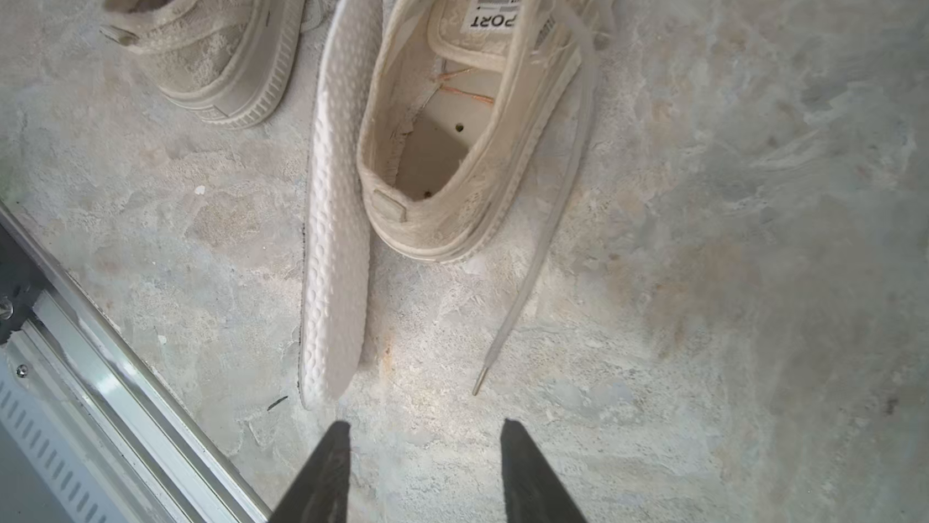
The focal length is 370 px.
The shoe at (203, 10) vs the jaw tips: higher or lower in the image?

Higher.

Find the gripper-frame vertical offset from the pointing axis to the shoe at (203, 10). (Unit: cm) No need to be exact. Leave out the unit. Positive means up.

9

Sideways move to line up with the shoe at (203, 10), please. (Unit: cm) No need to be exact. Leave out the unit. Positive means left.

12

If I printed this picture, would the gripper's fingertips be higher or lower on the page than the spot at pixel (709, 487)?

Higher.

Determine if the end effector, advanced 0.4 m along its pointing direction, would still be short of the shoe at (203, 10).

No.

